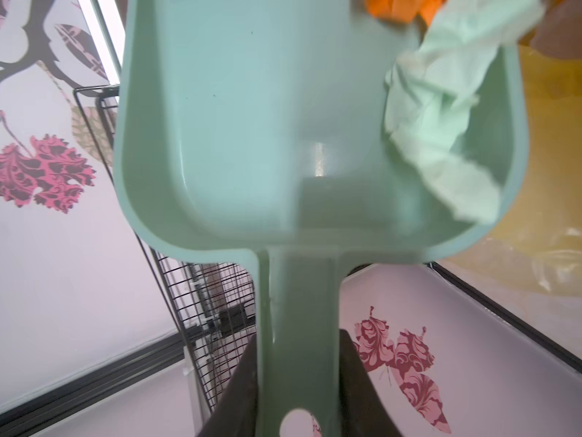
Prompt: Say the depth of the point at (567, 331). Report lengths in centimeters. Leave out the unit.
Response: 30.9

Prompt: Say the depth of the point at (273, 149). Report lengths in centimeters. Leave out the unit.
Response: 11.2

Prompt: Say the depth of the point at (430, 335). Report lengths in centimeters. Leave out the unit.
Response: 42.1

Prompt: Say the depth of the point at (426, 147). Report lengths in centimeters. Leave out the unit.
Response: 9.2

